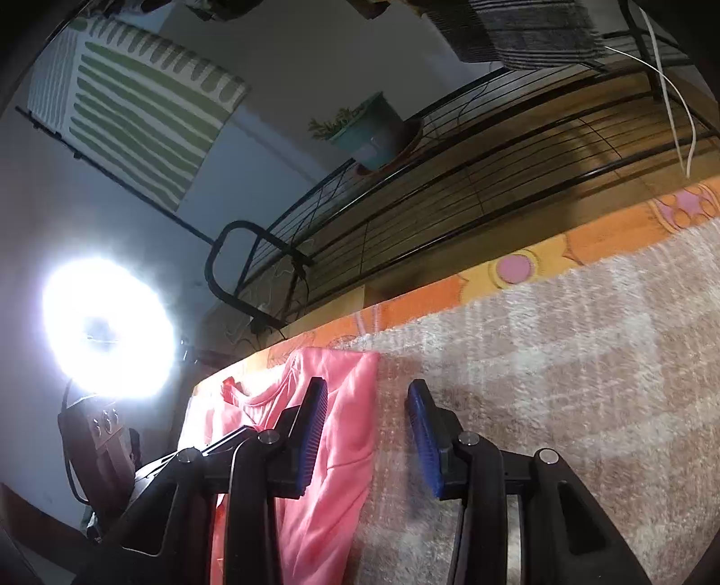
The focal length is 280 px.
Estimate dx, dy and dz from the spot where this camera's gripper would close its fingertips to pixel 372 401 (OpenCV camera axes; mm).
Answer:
(4, 8, 7)

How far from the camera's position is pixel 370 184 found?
51.3 cm

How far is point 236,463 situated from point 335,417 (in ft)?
0.246

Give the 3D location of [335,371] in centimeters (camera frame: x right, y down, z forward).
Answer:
(-1.6, 3.5, 16.1)

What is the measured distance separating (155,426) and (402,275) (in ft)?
8.019

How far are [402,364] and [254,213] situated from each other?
4.680ft

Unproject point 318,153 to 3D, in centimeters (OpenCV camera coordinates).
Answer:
(-18.3, -68.2, 103.0)

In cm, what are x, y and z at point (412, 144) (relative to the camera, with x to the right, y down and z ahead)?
(9.9, -32.8, 45.9)

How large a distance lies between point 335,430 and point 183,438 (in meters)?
0.478

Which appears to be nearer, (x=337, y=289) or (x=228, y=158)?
(x=337, y=289)

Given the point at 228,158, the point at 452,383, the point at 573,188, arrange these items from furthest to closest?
1. the point at 228,158
2. the point at 573,188
3. the point at 452,383

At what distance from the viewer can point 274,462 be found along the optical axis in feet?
0.229

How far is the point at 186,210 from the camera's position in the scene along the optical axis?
1.302m

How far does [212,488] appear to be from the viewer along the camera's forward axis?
0.061 m

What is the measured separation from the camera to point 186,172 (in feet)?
1.739

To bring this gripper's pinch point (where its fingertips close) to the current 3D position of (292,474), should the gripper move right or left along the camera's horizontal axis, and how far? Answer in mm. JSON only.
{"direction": "left", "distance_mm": 20}

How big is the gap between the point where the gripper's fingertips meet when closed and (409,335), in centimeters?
3.6

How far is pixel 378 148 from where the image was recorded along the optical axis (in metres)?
0.462

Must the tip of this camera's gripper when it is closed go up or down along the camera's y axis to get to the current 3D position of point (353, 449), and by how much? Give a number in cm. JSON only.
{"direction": "down", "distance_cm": 2.8}

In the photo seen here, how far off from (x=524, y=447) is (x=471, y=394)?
0.031m

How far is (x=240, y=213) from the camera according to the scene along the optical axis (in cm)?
131.1

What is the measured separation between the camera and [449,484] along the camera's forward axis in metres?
0.062

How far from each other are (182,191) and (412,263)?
0.661 m

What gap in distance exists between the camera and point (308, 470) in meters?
0.074

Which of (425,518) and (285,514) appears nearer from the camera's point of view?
(425,518)

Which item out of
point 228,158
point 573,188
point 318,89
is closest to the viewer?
point 573,188

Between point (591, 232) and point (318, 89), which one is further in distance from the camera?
point (318, 89)
